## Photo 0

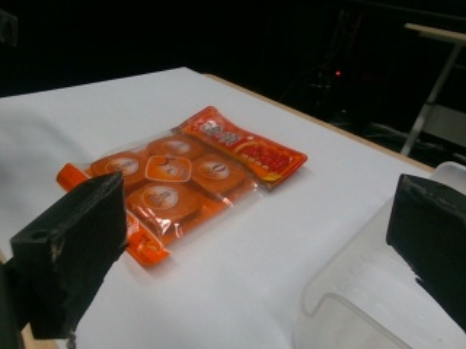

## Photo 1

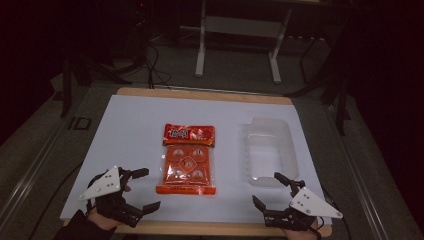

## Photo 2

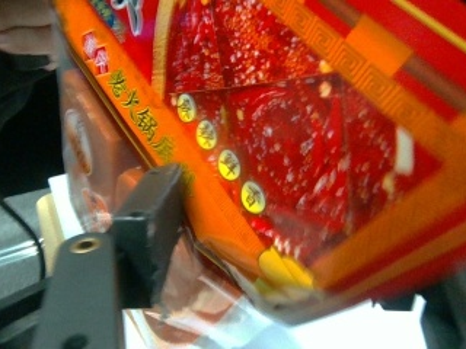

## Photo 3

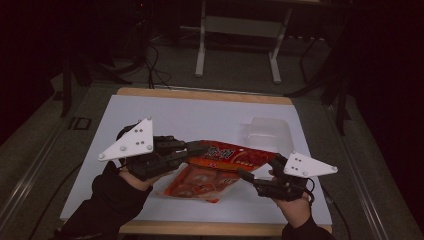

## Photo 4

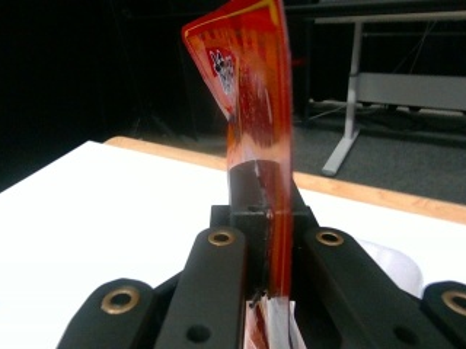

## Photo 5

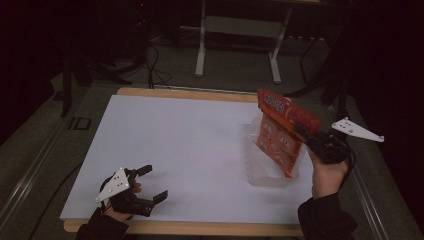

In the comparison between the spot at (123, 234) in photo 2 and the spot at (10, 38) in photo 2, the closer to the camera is the spot at (123, 234) in photo 2.
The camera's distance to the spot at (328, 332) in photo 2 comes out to 317 millimetres.
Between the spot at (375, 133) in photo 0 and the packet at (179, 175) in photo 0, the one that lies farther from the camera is the spot at (375, 133) in photo 0.
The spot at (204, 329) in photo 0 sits 236 millimetres from the camera.
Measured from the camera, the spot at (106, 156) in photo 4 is 685 millimetres away.
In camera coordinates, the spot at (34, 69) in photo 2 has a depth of 219 millimetres.
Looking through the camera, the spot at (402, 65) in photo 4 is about 1631 millimetres away.
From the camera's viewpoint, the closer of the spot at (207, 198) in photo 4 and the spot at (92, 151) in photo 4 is the spot at (207, 198) in photo 4.
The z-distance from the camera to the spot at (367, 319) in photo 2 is 331 millimetres.
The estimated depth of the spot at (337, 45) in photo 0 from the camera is 2075 millimetres.
